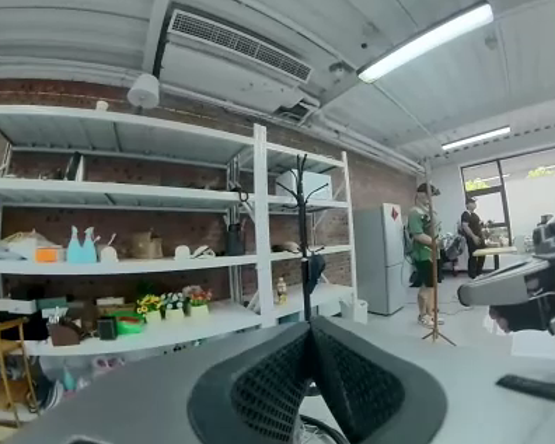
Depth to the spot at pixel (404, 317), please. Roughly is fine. 8 feet.
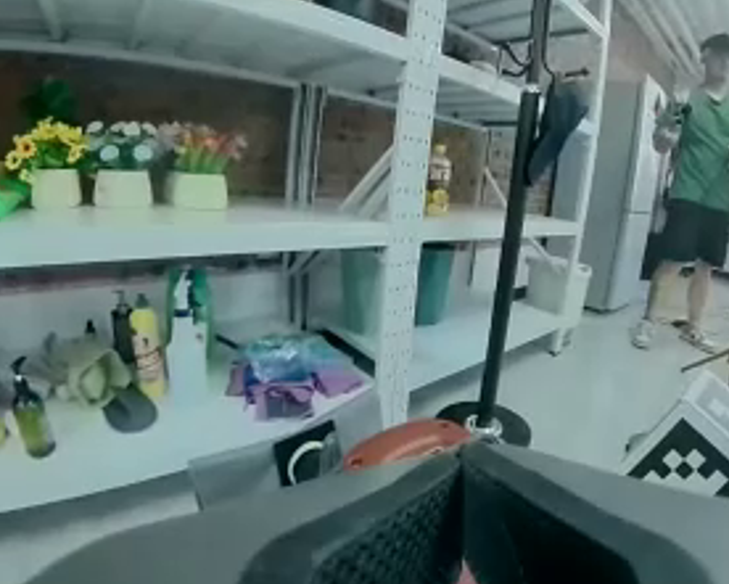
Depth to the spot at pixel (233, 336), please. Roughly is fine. 4 feet.
